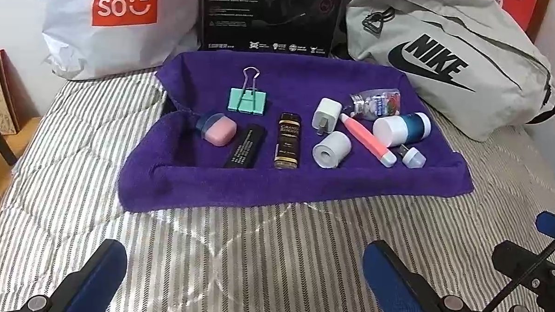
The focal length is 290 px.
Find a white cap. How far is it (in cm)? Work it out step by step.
Position in the image: (330, 148)
Edges: (322, 140), (341, 160)
Span in the image = √((341 - 322)² + (160 - 140)²) = 28 px
Actual span ≈ 2.8 cm
Distance from the camera = focal length · actual span / span in the image = 290 · 2.8 / 28 = 29.0 cm
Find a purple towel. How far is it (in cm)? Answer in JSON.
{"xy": [296, 182], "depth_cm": 24.3}
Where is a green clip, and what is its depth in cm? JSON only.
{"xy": [248, 100], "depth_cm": 33.3}
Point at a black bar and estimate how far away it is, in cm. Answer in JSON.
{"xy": [245, 146], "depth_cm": 28.6}
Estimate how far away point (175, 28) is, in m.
0.363
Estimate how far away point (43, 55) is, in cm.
48.2
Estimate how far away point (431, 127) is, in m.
0.306
